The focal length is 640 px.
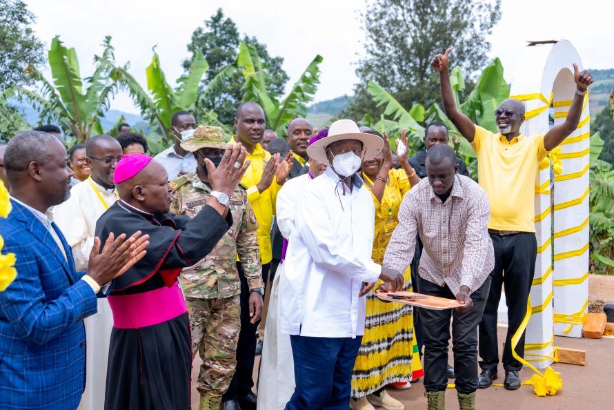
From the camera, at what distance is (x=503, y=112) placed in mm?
6212

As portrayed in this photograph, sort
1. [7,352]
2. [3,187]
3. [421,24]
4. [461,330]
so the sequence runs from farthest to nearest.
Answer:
[421,24], [461,330], [7,352], [3,187]

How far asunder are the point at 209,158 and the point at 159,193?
134cm

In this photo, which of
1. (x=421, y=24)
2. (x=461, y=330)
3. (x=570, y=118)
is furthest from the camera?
(x=421, y=24)

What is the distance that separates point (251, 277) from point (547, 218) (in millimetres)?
3489

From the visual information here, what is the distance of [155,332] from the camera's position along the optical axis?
10.5ft

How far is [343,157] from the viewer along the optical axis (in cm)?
411

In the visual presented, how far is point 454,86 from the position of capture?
16.5m

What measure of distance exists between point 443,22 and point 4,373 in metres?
33.4

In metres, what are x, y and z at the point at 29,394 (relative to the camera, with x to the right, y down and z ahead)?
(-1.17, 0.79, 2.67)

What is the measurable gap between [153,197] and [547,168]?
4.70 metres

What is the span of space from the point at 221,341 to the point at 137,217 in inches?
67.5

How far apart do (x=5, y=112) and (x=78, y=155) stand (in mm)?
11493

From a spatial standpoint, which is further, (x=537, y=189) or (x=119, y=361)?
(x=537, y=189)

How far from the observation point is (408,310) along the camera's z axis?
577cm

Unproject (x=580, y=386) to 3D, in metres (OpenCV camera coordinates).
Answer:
(2.57, 1.70, 6.01)

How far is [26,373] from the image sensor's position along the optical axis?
105 inches

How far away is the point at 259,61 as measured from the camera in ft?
55.6

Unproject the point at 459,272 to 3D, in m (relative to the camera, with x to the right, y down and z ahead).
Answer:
(1.15, 0.51, 4.83)

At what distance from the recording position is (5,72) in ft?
67.0

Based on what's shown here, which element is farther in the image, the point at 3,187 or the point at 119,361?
the point at 119,361

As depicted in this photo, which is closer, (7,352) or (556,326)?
(7,352)

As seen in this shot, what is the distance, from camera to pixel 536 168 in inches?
241
